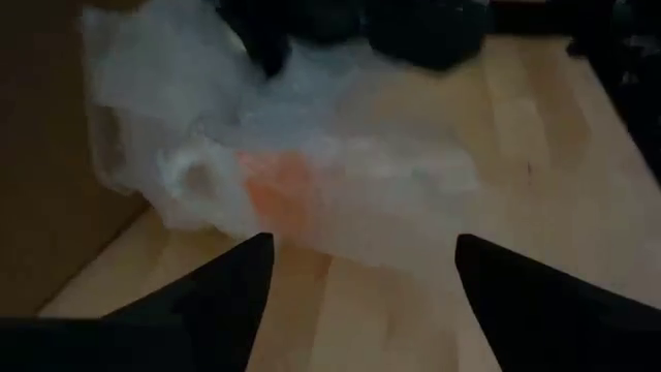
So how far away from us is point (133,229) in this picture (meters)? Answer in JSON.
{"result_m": 0.268}
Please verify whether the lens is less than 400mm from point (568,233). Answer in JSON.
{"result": true}
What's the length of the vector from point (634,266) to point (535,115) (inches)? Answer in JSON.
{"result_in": 6.9}
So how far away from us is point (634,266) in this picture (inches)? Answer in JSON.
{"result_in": 9.0}
